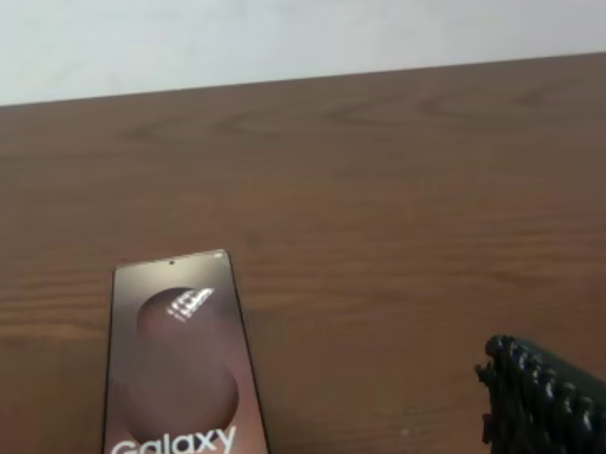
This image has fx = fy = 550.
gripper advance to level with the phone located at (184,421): 10.9 cm
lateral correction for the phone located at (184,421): Left
